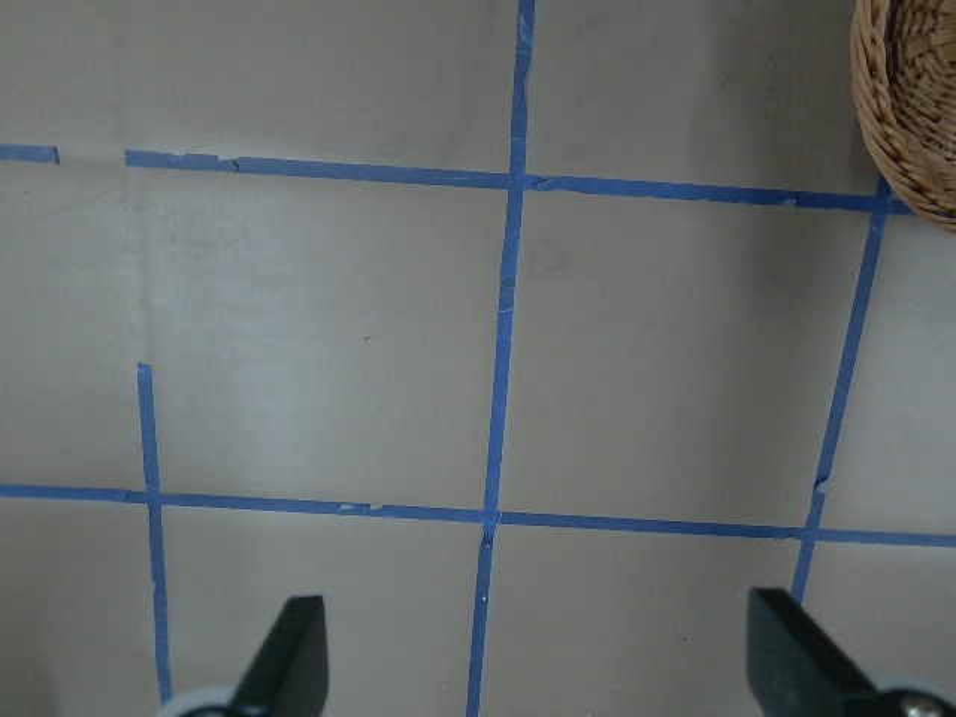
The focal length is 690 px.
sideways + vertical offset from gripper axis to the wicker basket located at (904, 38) right 23.6 cm, up 21.8 cm
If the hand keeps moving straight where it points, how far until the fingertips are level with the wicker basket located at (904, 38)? 27.2 cm
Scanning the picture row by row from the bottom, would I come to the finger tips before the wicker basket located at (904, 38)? yes
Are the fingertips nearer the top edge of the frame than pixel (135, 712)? yes
